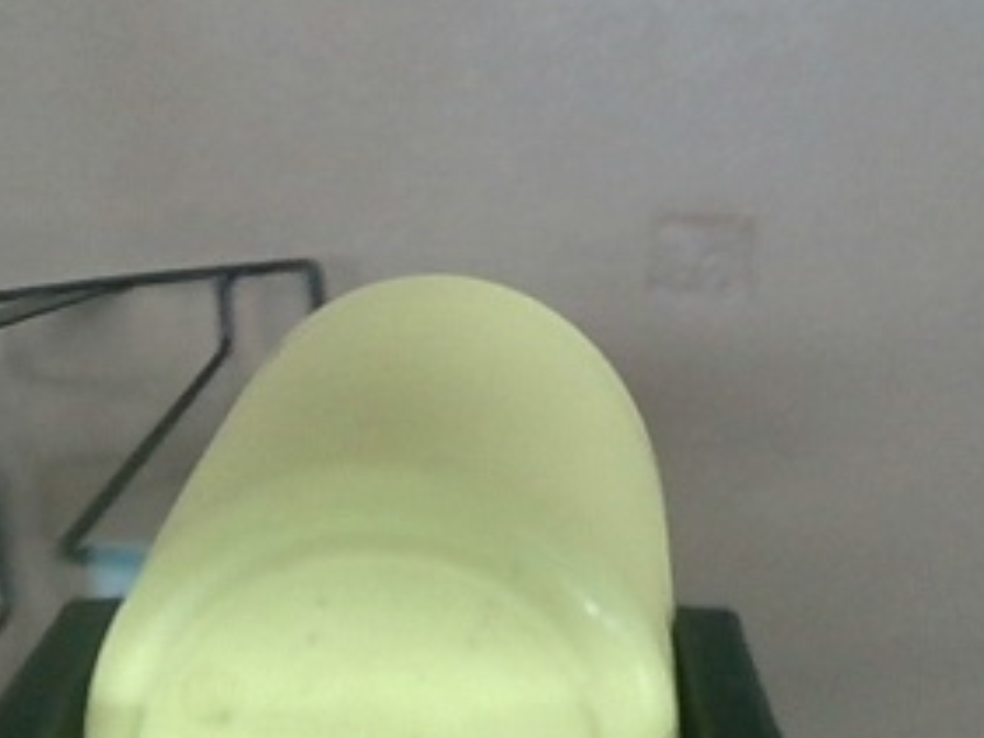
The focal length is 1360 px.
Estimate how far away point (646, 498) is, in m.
0.162
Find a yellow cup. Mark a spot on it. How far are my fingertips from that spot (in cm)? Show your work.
Where the fingertips would meet: at (409, 669), depth ≈ 16.4 cm
Yellow cup: at (386, 704), depth ≈ 12.5 cm
Forward = object depth - fingertip depth = 12.5 - 16.4 = -3.9 cm
Right of the fingertips ≈ 0.0 cm
Down from the fingertips ≈ -1.1 cm
Total distance = √(forward² + right² + down²) = √((-3.9)² + 0.0² + (-1.1)²) = 4.1 cm
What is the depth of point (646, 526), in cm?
15.2
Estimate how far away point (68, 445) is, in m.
0.398
